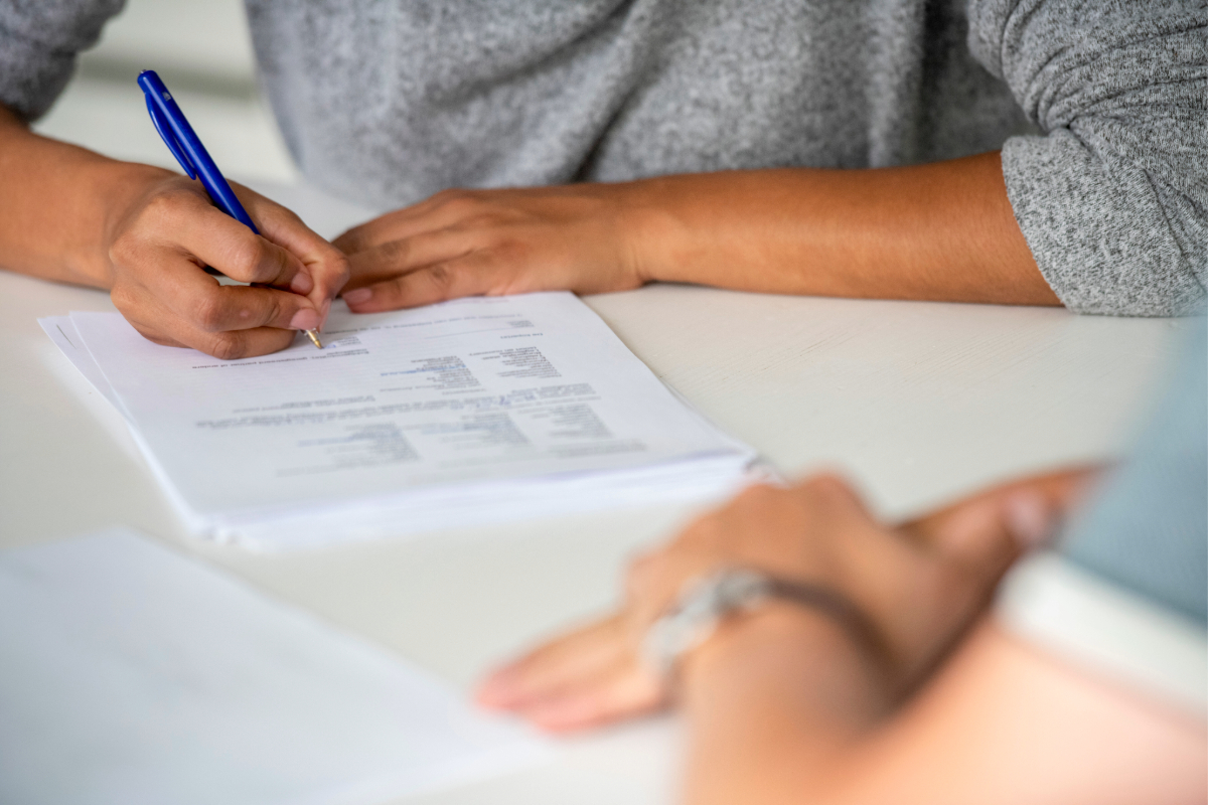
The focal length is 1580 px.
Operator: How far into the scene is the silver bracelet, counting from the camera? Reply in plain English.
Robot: The silver bracelet has a depth from the camera of 46.6 cm.
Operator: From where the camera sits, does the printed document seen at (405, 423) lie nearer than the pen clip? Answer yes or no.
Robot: Yes
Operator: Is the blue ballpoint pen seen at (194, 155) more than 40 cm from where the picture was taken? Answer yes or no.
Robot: Yes
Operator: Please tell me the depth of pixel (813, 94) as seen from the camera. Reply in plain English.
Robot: From the lens, pixel (813, 94) is about 91.9 cm away.
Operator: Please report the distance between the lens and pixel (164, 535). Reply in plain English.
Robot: Seen from the camera, pixel (164, 535) lies at a depth of 56.0 cm.
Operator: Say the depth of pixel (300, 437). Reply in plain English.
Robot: In this image, the depth of pixel (300, 437) is roughly 61.4 cm.
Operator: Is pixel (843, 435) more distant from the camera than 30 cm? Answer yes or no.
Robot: Yes
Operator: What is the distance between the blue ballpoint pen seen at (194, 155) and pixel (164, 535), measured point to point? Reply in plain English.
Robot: The blue ballpoint pen seen at (194, 155) and pixel (164, 535) are 22.5 cm apart.
